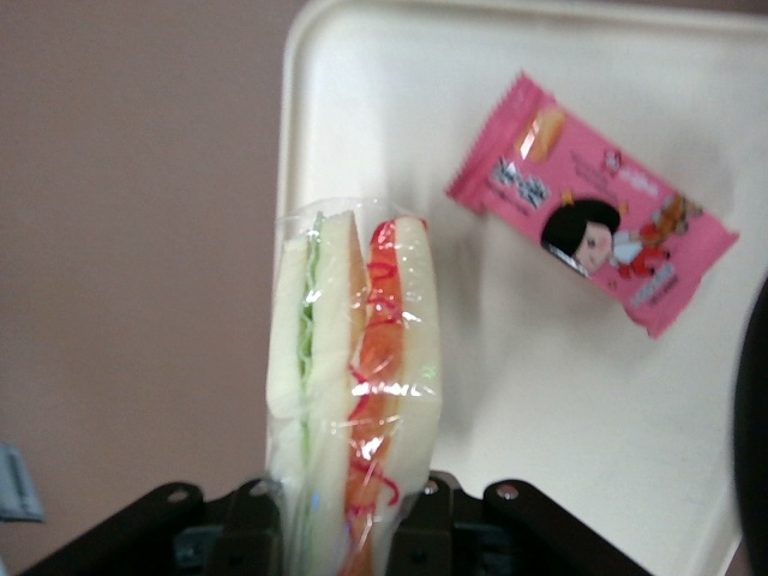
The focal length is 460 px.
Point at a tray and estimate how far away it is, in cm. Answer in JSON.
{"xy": [574, 405], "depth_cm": 24.8}
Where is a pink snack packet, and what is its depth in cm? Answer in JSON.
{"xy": [537, 168], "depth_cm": 18.6}
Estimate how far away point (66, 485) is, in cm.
33.5
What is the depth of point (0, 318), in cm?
30.1
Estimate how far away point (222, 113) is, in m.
0.236
